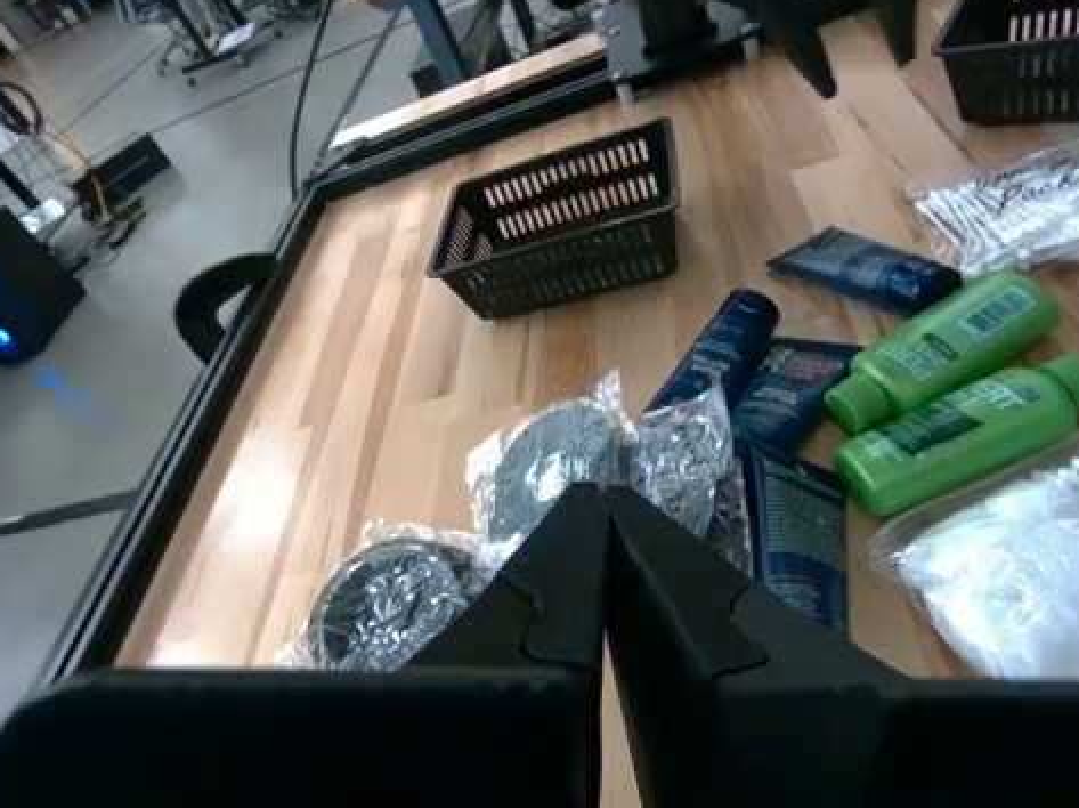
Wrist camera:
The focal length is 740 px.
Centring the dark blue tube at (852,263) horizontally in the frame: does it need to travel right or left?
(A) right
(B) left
B

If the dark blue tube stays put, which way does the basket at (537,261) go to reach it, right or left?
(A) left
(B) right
B

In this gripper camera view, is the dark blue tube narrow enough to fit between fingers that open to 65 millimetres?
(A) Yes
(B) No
A

